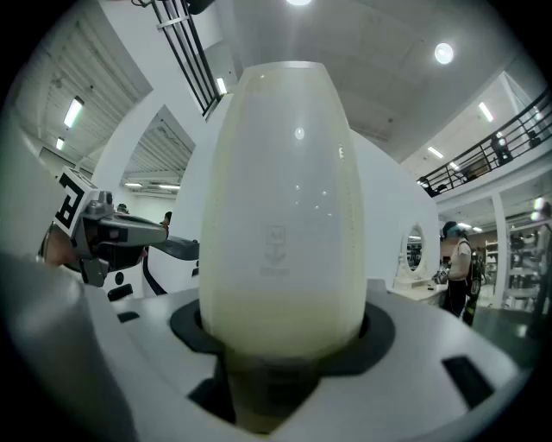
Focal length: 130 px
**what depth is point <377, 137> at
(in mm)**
Around 3482 millimeters.

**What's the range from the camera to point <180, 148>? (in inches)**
It's roughly 67 inches from the lens.

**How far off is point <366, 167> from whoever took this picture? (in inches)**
56 inches, roughly.

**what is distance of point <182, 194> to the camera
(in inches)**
Close to 56 inches.

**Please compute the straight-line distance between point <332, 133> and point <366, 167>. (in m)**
They're about 1.84 meters apart.

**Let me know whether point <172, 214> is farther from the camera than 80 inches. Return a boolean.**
False

